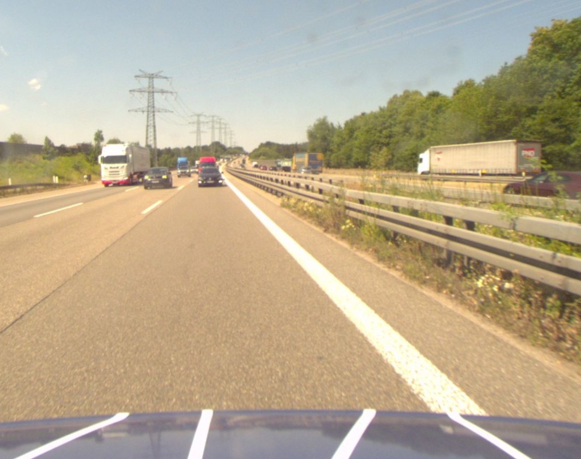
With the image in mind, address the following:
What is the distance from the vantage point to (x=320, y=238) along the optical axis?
1093 cm

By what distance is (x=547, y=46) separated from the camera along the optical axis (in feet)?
205

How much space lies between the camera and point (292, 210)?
54.3 ft

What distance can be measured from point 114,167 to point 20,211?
74.0 feet

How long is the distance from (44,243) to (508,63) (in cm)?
6535

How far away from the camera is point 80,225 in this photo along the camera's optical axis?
13.6m

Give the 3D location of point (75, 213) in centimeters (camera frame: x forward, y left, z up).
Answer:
(1711, 825, 56)

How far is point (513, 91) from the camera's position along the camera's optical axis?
5989cm

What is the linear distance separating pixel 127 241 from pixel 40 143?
6753 centimetres

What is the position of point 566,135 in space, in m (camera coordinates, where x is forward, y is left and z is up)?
(55.75, -28.28, 10.32)

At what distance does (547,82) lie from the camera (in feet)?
188

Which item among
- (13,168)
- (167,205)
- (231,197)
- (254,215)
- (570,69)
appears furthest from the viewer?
(570,69)

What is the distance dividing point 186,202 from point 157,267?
13867mm

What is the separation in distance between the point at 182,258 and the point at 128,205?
509 inches

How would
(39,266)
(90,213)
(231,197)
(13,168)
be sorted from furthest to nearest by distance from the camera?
(13,168) > (231,197) > (90,213) > (39,266)

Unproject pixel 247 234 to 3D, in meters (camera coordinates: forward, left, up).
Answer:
(11.58, 1.13, -0.09)

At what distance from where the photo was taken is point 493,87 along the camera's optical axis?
61.4 metres

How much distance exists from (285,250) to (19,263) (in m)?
4.98

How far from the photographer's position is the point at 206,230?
40.1ft

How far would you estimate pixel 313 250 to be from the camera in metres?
9.54

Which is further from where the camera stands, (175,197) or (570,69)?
(570,69)

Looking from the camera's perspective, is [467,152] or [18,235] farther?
[467,152]

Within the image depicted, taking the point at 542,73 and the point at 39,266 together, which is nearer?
the point at 39,266
